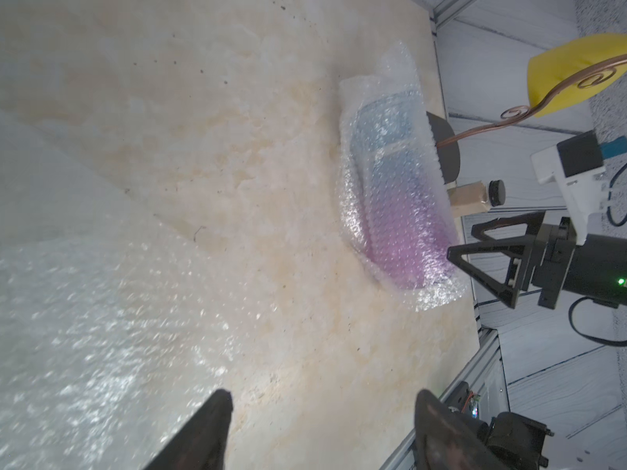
I'm about to grab the bubble wrap at 396,216. How wide is it? Report lengths in inches. A rough figure will do. Digits only.
5
Quick one: depth of the bubble wrap at 396,216? Report lengths in inches. A rough figure will do. Digits only.
12
